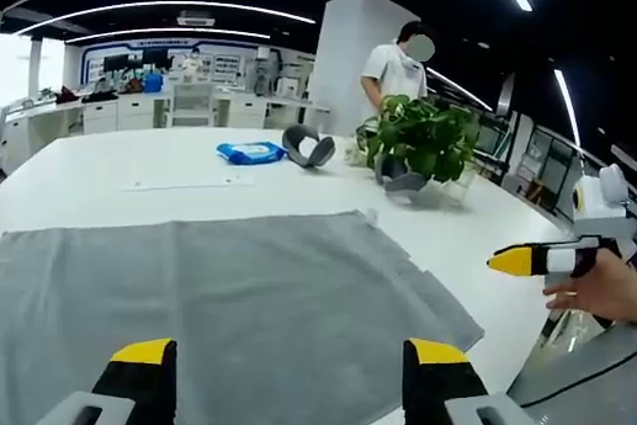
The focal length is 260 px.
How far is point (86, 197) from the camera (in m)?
0.38
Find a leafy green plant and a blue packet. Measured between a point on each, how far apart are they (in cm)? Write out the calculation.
Leafy green plant: pixel (423, 134), depth ≈ 62.1 cm
Blue packet: pixel (244, 153), depth ≈ 65.0 cm
Gap across the image ≈ 47.9 cm
Depth gap = 65.0 - 62.1 = 2.9 cm
Distance = √(gap across the image² + depth gap²) = √(47.9² + 2.9²) = 48.0 cm
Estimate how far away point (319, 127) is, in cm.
334.9
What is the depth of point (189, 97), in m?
2.25
